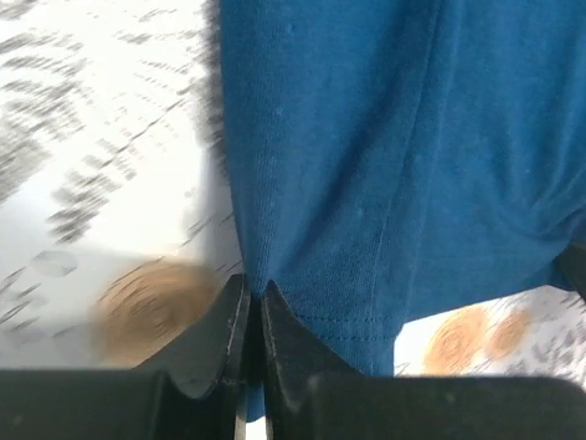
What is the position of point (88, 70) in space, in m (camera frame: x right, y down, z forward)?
(-0.046, -0.034, 0.106)

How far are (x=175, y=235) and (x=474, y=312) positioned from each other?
15.4cm

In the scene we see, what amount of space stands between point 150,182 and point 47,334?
0.161 feet

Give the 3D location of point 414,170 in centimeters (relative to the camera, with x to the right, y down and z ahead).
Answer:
(3.9, -1.6, 16.3)

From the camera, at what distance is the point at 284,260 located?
15.0cm

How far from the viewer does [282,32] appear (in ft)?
0.407

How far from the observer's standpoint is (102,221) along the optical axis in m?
0.120

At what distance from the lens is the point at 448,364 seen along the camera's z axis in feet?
0.762

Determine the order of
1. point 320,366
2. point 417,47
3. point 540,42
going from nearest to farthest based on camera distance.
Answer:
1. point 320,366
2. point 417,47
3. point 540,42

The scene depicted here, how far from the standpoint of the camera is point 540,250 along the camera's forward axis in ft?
0.736

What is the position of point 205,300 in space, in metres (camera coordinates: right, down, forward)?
(-0.027, 0.024, 0.146)

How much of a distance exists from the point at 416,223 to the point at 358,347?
0.047 meters

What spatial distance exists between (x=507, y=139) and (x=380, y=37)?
71 mm

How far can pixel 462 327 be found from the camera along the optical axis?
0.744 ft

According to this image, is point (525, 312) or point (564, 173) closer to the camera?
point (564, 173)

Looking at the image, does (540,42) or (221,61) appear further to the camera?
(540,42)

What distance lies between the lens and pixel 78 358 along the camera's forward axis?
13.0 centimetres

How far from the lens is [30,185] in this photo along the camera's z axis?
0.355 feet

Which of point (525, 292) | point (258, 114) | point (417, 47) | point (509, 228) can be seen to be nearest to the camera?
point (258, 114)

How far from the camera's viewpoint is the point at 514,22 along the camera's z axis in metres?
0.169

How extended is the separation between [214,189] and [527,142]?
130 mm

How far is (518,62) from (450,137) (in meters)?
0.037

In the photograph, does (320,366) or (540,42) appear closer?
(320,366)
